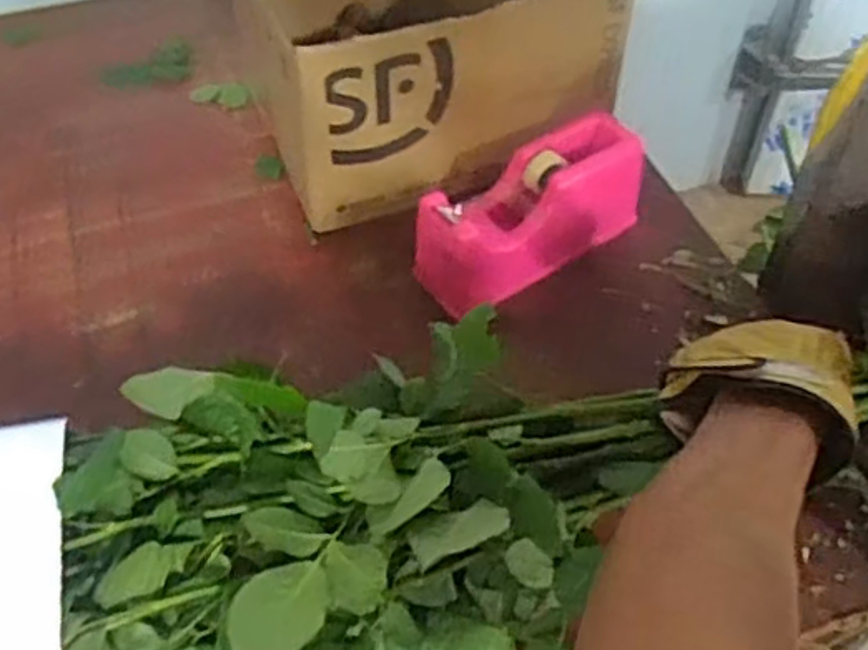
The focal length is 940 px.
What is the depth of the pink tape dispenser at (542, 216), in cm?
79.4
